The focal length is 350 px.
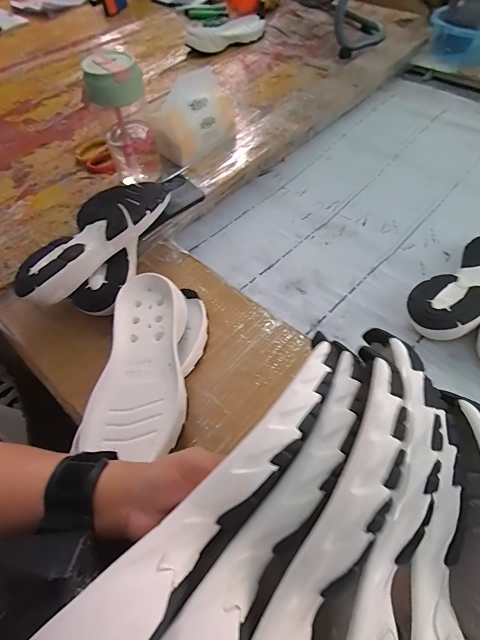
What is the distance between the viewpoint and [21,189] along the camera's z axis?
64.1 cm

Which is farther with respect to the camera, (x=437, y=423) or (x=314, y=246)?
(x=314, y=246)

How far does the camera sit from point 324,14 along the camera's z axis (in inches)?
41.63

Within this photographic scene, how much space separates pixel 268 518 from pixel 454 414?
0.134 m

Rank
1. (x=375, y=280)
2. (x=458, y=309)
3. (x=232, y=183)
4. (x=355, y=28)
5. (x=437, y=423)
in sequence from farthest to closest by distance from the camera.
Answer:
1. (x=355, y=28)
2. (x=232, y=183)
3. (x=375, y=280)
4. (x=458, y=309)
5. (x=437, y=423)

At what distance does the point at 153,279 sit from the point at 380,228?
1.350ft

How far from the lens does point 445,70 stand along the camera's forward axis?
863mm

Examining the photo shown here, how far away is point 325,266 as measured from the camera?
567 mm

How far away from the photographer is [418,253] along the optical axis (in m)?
0.574

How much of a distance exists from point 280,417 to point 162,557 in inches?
3.59

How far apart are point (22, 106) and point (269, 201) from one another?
655mm

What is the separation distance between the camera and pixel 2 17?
4.029 ft

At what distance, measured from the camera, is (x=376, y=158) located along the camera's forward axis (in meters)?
0.724

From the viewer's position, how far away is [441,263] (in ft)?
1.835

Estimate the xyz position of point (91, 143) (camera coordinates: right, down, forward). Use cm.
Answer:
(-30.3, -36.2, 71.1)

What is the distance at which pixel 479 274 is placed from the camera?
1.610ft

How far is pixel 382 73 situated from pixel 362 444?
966 millimetres

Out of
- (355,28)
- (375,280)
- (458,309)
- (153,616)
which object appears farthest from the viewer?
(355,28)

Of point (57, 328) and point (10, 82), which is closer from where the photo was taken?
point (57, 328)

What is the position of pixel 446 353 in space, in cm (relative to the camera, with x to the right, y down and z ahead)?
(27.7, 4.5, 46.8)

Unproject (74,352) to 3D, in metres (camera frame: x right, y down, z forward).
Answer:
(-0.223, 0.044, 0.467)

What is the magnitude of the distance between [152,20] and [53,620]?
1444 millimetres

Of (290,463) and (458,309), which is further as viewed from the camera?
(458,309)
